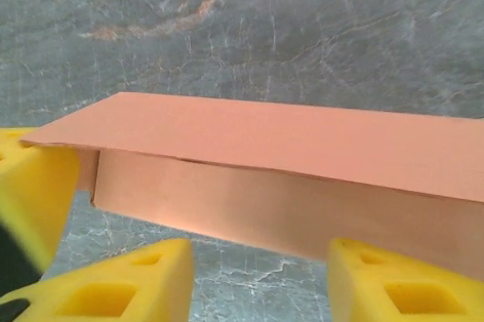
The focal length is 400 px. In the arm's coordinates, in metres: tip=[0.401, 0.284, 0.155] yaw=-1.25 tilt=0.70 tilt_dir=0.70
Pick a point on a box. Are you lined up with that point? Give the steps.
Box: pixel (336, 171)
Where the gripper would land if lowered vertically: (295, 235)
Offset right in the picture ≈ 0.018 m
Offset up in the picture ≈ 0.019 m
Picture right, in the arm's axes = (cos(yaw), sin(yaw)) = (cos(-1.25), sin(-1.25)) = (0.315, -0.949)
Picture up, in the arm's axes = (-sin(yaw), cos(yaw)) = (0.949, 0.315)
Move = offset right × picture right + offset up × picture up = 0.018 × (0.315, -0.949) + 0.019 × (0.949, 0.315) = (0.024, -0.011) m
New position = tip + move = (0.401, 0.284) + (0.024, -0.011) = (0.425, 0.273) m
Length of the move = √(0.024² + (-0.011)²) = 0.026 m
Lined up (within 0.02 m)? 0.026 ≥ 0.02, so no
